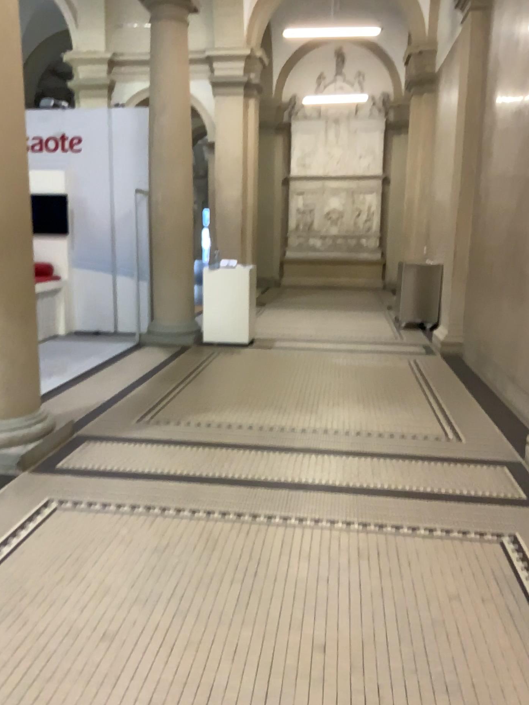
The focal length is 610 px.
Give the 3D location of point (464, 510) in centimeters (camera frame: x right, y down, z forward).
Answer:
(107, 84, 330)

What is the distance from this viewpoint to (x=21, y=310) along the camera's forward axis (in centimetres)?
377

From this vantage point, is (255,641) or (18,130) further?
(18,130)

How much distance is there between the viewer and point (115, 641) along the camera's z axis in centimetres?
221

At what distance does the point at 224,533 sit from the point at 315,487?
0.75 meters

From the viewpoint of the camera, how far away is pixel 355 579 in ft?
8.67

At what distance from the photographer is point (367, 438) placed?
14.4 ft

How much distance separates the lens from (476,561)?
9.07 ft

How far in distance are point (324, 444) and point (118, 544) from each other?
1809mm

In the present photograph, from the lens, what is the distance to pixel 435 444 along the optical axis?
168 inches

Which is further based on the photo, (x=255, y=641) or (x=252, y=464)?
(x=252, y=464)

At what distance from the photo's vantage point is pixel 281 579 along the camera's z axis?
104 inches

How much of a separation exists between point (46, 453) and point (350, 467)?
6.40ft

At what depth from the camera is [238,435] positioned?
444cm

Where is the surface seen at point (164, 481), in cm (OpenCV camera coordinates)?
(-59, 76, 363)

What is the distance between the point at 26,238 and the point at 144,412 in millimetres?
1713

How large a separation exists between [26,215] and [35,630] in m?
2.45

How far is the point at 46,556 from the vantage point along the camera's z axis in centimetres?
277

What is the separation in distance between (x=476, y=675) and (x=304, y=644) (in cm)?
58

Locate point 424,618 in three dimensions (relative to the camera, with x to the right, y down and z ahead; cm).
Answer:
(61, 102, 237)
